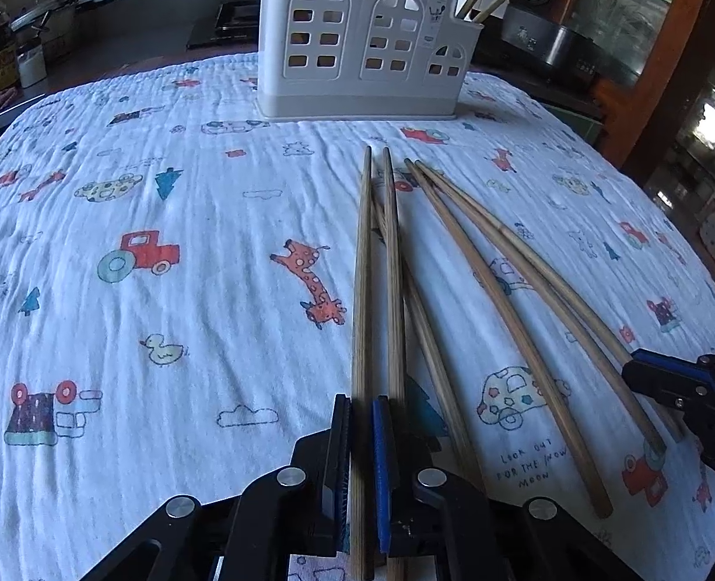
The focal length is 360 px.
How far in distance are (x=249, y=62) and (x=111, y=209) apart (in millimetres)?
313

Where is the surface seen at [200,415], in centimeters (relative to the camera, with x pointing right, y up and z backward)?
(-5.6, -4.4, -11.5)

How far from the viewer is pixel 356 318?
0.490 feet

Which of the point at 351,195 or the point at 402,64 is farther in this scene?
the point at 402,64

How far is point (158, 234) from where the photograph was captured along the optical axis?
166mm

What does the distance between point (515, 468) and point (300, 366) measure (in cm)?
9.4

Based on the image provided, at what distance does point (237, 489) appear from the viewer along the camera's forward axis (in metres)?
0.101

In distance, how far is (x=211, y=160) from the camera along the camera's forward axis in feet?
0.707

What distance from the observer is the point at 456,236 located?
192 mm

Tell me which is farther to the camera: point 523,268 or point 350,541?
point 523,268

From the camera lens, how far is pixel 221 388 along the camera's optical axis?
12.3cm

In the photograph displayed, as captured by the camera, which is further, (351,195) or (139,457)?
(351,195)

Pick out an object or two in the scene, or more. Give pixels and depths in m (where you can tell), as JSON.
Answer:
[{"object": "patterned cloth", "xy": [126, 318], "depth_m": 0.133}, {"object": "white utensil holder", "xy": [365, 38], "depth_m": 0.231}, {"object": "wooden cabinet", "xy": [645, 56]}]

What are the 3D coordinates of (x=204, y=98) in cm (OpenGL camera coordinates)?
(-14.7, 18.8, -29.0)

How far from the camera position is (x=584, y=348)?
161mm

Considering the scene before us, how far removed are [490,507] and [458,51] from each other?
1.111 feet

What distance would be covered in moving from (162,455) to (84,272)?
106 mm

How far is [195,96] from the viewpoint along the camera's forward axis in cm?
29.4
